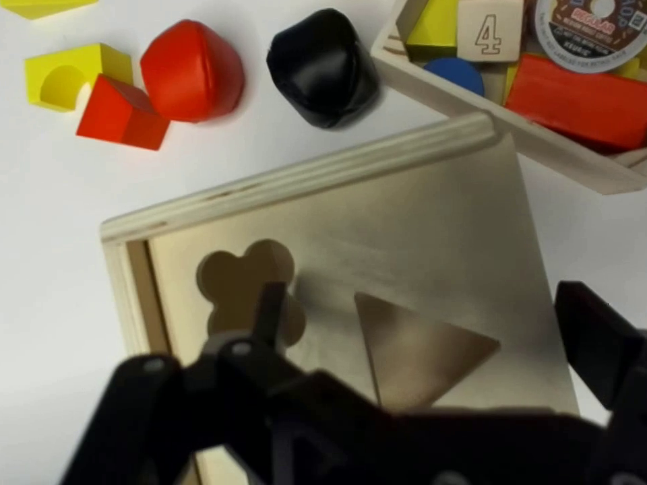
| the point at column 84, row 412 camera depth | 368 millimetres |
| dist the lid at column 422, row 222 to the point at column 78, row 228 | 295 millimetres |
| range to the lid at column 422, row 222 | 152 millimetres |
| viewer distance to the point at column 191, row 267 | 179 millimetres |
